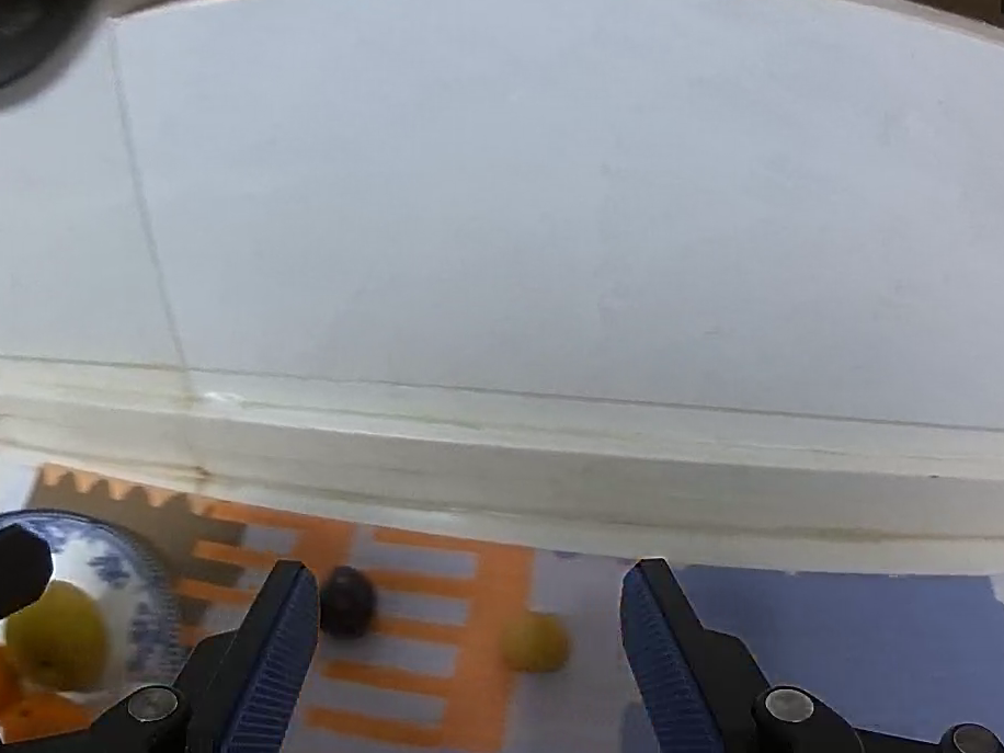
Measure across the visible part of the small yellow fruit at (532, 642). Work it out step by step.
True size ≈ 2.6 cm
Endpoints: (502, 642), (570, 642)
Size in pixels = 570 - 502 = 68 px
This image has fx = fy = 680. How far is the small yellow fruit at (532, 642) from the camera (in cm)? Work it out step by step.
Distance = focal length · true size / size in pixels = 680 · 2.6 / 68 = 26.0 cm
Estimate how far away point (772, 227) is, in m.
0.240
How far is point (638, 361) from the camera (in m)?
0.287
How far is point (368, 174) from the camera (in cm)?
26.0
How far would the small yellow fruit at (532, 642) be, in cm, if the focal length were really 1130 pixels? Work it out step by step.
Distance = focal length · true size / size in pixels = 1130 · 2.6 / 68 = 43.2 cm
